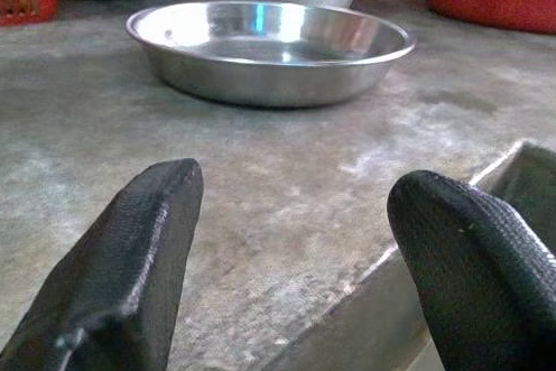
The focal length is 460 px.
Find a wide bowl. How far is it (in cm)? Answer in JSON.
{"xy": [342, 47], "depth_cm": 31.6}
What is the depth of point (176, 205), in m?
0.086
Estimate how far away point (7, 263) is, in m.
0.122
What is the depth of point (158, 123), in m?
0.210
